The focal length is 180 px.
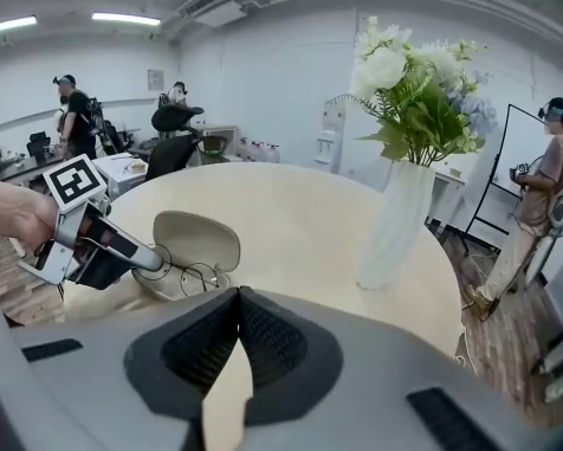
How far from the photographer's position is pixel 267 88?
244.5 centimetres

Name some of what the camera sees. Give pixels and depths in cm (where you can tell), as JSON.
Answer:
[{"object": "vase", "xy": [393, 225], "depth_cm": 24.5}, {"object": "glasses", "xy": [198, 276]}]

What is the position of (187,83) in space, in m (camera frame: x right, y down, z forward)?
(-2.193, -3.515, 3.165)

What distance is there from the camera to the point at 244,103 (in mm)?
2770

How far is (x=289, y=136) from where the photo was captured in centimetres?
268.8

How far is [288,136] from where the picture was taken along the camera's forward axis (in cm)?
269.5

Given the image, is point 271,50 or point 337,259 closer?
point 337,259

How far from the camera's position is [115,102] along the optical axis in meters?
2.247

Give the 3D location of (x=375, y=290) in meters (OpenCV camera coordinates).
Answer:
(0.173, 0.119, 0.318)

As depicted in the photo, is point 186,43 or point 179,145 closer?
point 179,145

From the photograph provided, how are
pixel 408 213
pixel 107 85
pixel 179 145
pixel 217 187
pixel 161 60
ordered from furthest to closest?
pixel 161 60, pixel 107 85, pixel 179 145, pixel 217 187, pixel 408 213

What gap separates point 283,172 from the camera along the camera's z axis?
2.647 ft

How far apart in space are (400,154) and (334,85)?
8.631 feet

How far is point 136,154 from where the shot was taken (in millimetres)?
963

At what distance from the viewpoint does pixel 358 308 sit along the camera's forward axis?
0.934ft

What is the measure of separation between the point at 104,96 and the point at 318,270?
16.142 feet

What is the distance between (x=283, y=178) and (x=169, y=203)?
1.515 ft

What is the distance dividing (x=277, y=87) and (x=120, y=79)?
3.548m
